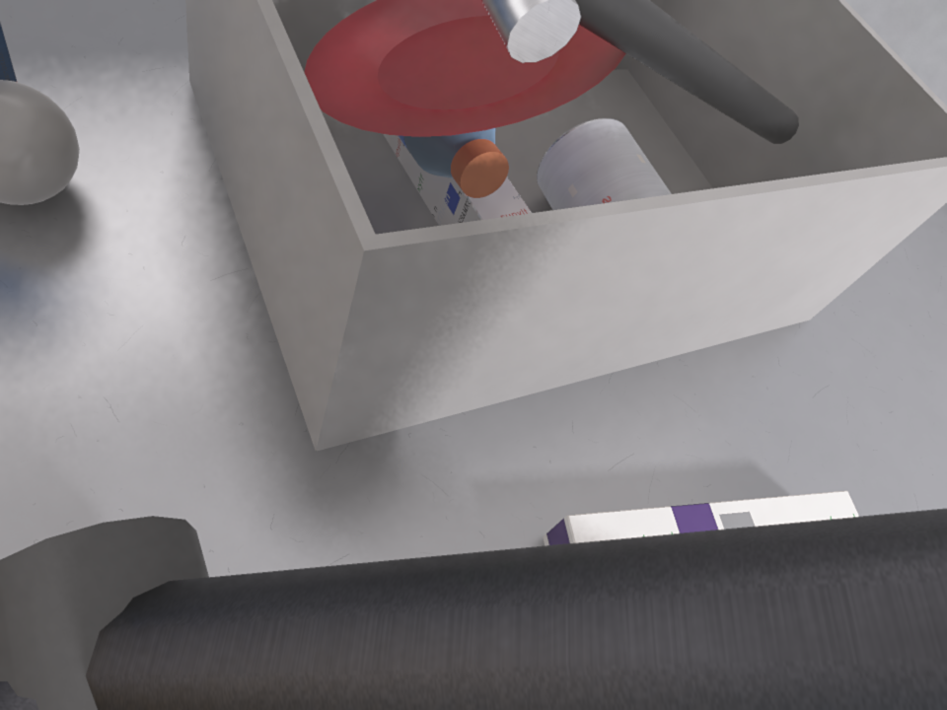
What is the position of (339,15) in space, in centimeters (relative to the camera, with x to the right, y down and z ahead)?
(-9.5, -24.1, 50.5)

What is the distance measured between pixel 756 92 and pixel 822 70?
10.9cm

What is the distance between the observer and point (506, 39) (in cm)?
24.0

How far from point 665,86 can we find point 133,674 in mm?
605

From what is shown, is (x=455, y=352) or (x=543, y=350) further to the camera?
(x=543, y=350)

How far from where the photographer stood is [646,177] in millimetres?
473

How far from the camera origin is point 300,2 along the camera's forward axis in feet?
1.592

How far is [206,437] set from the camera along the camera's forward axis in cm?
37.5

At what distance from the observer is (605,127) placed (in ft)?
1.608

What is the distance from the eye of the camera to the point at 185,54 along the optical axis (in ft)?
1.716

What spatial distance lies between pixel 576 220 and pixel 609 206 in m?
0.020

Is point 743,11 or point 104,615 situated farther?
point 743,11

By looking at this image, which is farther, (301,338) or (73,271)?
(73,271)

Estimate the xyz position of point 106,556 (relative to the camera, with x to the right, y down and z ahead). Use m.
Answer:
(-0.127, 0.070, 0.247)

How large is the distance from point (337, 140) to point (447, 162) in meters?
0.150

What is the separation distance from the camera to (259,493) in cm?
36.8

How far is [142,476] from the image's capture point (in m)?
0.356
